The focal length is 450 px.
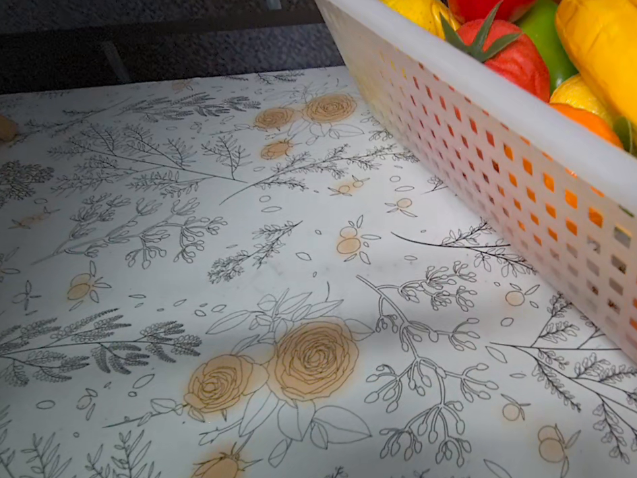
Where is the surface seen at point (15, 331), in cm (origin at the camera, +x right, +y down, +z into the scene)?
(-13.9, 4.3, 26.6)

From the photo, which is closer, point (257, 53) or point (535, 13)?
point (535, 13)

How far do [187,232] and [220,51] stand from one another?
0.220 meters

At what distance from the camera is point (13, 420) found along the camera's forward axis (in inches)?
8.98

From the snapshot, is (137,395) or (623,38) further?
(137,395)

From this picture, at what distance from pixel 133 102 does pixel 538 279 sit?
1.137 feet

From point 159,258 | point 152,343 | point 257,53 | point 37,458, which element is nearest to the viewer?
point 37,458

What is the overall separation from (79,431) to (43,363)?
0.151ft

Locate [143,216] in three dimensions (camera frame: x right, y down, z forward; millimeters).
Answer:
(-97, -12, 310)

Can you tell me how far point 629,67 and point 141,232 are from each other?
27.0cm

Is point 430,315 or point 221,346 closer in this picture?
point 430,315

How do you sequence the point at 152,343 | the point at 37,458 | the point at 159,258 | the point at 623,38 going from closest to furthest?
the point at 623,38 → the point at 37,458 → the point at 152,343 → the point at 159,258

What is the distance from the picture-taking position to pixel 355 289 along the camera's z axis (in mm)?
228

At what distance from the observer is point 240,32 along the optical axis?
0.435 metres

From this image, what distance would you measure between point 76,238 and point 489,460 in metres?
0.259

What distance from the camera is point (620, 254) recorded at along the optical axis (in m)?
0.122

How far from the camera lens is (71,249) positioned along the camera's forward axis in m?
0.302

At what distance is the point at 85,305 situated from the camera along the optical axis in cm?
26.6

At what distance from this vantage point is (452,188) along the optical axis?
244mm

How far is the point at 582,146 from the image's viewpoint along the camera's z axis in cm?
10.4

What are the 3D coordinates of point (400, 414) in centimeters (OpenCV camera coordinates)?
(3.3, 6.6, 17.7)

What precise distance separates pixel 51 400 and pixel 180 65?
12.31 inches

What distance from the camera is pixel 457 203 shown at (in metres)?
0.252
